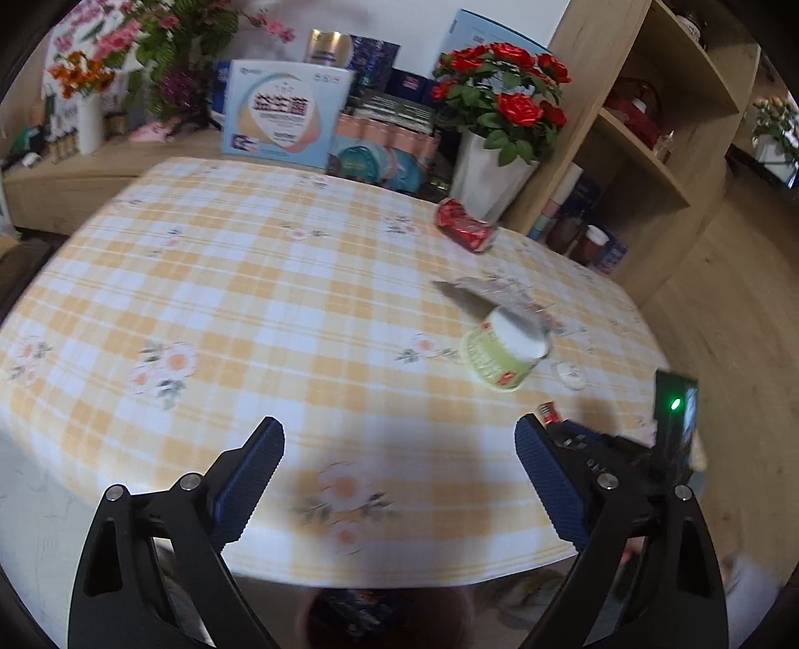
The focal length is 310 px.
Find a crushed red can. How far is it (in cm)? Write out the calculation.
Pixel: (475, 235)
Endpoints: (436, 209), (492, 243)
Size in the image = √((492 - 436)² + (243 - 209)²) = 66 px
Real size ≈ 10.3 cm
Depth = focal length · real size / size in the image = 310 · 10.3 / 66 = 48.4 cm
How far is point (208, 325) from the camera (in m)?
0.246
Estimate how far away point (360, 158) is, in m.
0.523
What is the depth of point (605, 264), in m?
0.763
